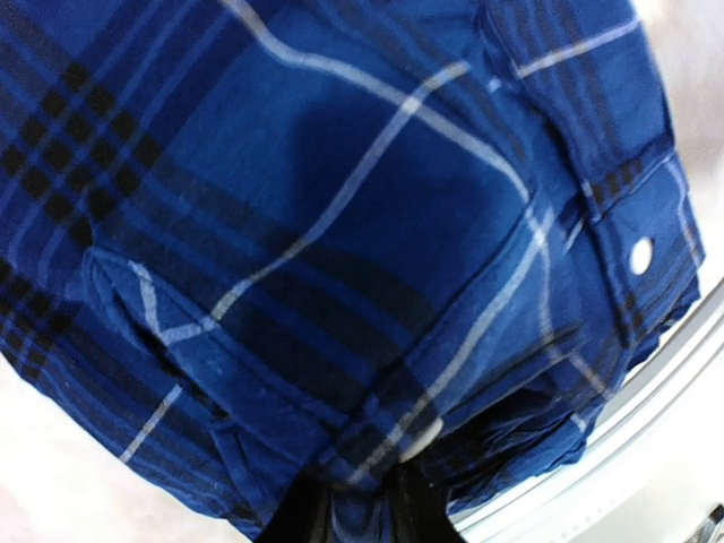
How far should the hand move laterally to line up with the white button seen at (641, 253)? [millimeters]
101 mm to the right

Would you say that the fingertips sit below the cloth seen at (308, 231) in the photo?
yes

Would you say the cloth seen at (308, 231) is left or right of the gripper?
left

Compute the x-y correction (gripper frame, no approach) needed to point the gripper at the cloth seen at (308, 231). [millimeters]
11 mm to the left; 59 mm up

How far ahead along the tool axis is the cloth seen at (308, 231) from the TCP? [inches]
0.6 in

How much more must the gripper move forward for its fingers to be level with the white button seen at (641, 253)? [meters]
0.042 m

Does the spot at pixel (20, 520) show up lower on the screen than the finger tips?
yes

